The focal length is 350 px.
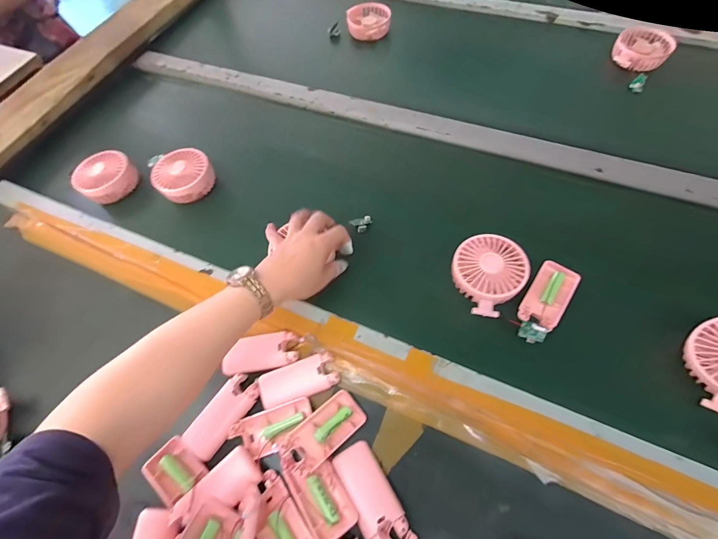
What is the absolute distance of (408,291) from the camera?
64.7 centimetres

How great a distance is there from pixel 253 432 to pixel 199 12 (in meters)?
1.00

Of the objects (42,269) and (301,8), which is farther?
(301,8)

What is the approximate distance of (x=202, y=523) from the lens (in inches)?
13.32

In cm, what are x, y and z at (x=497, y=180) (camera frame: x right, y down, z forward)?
(23.3, -14.9, 58.3)

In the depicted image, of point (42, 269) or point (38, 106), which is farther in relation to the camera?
point (38, 106)

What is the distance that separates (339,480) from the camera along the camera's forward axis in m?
0.37

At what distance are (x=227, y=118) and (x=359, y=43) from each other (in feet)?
1.09

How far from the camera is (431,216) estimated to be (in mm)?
634

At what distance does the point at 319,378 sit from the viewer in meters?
0.42

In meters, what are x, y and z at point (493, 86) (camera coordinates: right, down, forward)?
(0.293, -0.397, 0.752)

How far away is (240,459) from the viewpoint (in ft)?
1.22

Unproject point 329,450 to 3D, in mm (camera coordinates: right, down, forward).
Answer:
(-32, 196, 375)

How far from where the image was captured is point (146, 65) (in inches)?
28.60

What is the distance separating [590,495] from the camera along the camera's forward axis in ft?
1.17

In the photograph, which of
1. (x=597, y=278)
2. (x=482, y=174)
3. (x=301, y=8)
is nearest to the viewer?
(x=597, y=278)

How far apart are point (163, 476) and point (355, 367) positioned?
242mm

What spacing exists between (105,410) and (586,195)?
0.63 metres

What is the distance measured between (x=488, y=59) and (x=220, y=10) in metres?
0.70

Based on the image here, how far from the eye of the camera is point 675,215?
48.9 centimetres

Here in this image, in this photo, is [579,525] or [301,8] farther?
[301,8]

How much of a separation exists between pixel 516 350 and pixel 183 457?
505mm

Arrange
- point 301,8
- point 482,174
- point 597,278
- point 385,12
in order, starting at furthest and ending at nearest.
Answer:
point 301,8 → point 385,12 → point 482,174 → point 597,278
